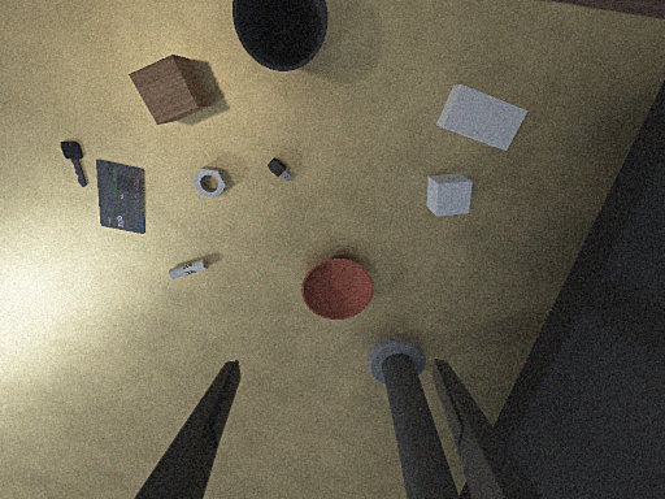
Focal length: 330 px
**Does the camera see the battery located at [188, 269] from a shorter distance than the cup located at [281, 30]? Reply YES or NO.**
NO

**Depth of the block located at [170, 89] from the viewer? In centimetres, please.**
The block located at [170, 89] sits about 30.9 cm away.

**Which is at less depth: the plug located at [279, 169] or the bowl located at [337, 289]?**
The plug is the nearer one.

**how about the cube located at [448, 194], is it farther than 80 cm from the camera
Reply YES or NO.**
NO

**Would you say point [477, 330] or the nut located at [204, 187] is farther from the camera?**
point [477, 330]

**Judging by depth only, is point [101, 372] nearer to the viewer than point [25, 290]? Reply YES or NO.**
NO

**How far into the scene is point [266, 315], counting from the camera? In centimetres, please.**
The camera is 48.3 cm from point [266, 315].

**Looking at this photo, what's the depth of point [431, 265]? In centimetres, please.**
Looks like 45.6 cm.

